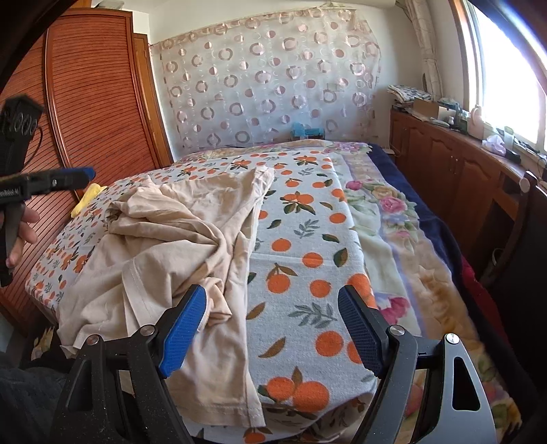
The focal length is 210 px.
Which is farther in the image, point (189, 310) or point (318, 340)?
point (318, 340)

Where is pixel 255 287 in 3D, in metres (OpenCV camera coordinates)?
(-0.017, 0.056, 0.216)

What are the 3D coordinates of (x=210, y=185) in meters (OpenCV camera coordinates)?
(-0.114, -0.090, 0.375)

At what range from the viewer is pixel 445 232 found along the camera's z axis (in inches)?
24.78

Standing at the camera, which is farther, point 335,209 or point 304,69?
point 304,69

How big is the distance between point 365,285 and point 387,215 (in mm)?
607

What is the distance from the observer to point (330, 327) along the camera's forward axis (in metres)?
0.17

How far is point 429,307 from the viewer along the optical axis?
0.45 meters

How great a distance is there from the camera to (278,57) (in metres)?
1.51

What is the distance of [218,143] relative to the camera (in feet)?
7.11

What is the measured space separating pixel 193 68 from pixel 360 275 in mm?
2450

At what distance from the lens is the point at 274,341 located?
0.17 metres

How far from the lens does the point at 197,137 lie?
2136mm

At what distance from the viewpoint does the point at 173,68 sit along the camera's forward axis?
160.0cm

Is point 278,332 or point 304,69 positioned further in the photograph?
point 304,69

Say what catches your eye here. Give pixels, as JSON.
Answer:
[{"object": "wardrobe", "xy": [99, 113]}]

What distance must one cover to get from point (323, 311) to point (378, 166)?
1.07 meters

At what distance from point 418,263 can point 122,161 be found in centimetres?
154.7
